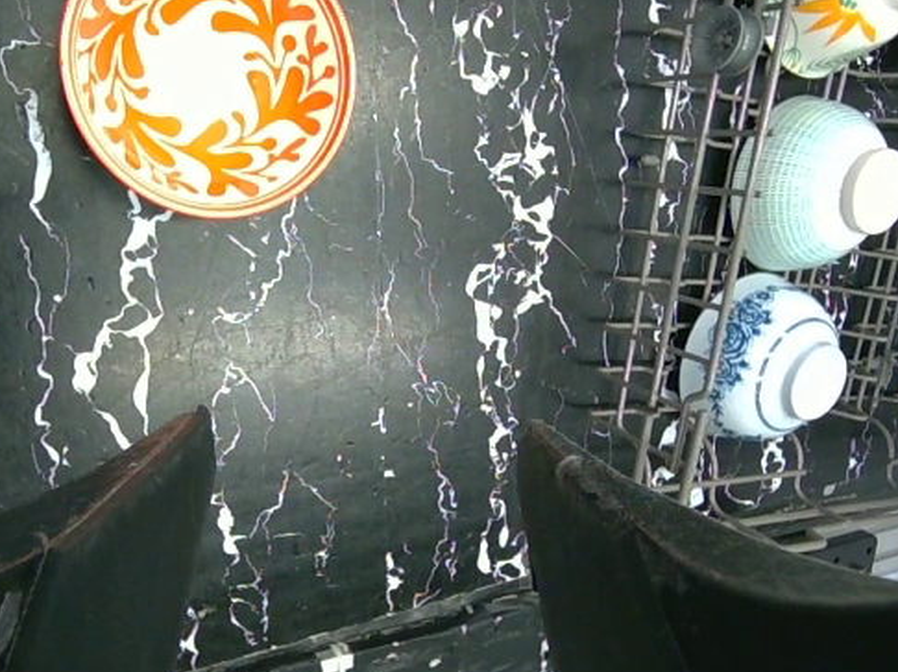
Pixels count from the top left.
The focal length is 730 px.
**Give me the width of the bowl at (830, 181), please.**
~87mm

